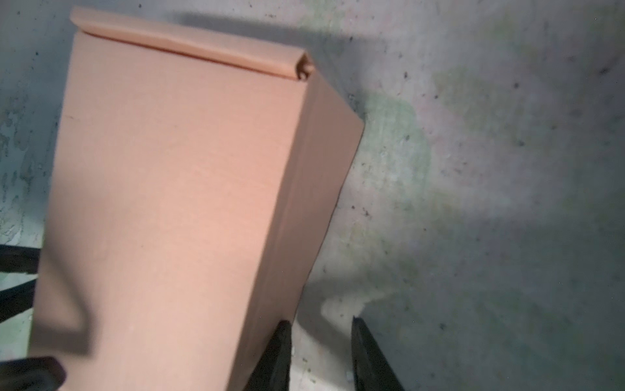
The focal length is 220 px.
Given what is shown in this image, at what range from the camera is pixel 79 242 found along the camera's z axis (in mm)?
91

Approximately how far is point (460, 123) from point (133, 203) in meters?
0.127

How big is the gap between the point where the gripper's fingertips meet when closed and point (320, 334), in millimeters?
11

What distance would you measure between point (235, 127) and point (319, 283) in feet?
0.235

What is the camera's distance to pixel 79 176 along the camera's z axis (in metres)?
0.090

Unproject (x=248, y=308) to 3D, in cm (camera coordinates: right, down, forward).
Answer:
(-2.2, 3.1, 7.0)

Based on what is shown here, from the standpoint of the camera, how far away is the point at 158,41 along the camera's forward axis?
7.5 cm

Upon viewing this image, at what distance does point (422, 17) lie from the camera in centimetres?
8.8

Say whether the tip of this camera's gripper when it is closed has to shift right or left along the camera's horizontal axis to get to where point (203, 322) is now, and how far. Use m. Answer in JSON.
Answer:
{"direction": "left", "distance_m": 0.038}

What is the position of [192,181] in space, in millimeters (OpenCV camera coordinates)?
(-43, -7, 75)

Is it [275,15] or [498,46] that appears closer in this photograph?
[498,46]

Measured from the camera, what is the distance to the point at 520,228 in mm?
80

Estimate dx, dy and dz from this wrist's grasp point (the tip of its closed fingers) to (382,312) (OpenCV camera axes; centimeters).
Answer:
(2.9, -0.7, 0.1)

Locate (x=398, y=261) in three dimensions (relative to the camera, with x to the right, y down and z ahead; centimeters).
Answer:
(3.4, 2.2, 9.2)

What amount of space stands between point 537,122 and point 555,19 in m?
0.033

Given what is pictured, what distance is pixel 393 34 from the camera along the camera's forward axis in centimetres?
9.1

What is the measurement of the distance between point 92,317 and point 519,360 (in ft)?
0.544

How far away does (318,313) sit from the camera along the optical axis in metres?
0.103

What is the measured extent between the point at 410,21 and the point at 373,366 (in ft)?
0.392

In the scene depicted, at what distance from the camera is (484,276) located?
0.084m

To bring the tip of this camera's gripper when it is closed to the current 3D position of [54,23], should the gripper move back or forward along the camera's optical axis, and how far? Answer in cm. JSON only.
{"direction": "forward", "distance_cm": 6.5}

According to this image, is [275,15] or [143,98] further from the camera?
[275,15]

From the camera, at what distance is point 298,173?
0.072 meters

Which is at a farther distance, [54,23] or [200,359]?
[54,23]

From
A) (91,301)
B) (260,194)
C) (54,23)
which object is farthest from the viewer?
(54,23)

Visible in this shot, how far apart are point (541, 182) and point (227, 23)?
154 millimetres

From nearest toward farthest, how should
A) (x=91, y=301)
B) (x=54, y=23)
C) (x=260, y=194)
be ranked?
1. (x=260, y=194)
2. (x=91, y=301)
3. (x=54, y=23)
